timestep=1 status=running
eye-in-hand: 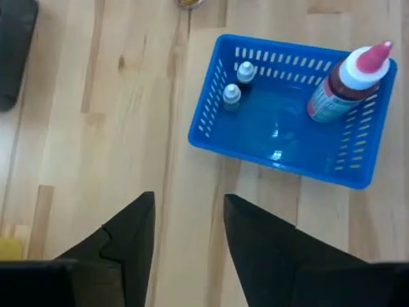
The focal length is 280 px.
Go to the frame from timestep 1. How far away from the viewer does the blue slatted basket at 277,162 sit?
It's roughly 23.6 centimetres from the lens.
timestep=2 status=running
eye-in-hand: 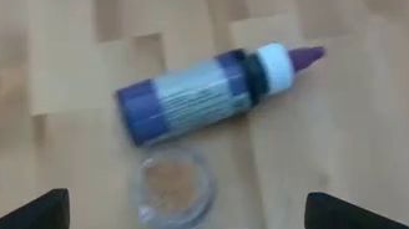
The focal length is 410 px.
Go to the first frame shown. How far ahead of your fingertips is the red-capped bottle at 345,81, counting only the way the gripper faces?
11.4 centimetres in the pointing direction.
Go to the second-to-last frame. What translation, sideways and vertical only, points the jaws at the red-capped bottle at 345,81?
Move 12.4 centimetres right and 3.8 centimetres up.
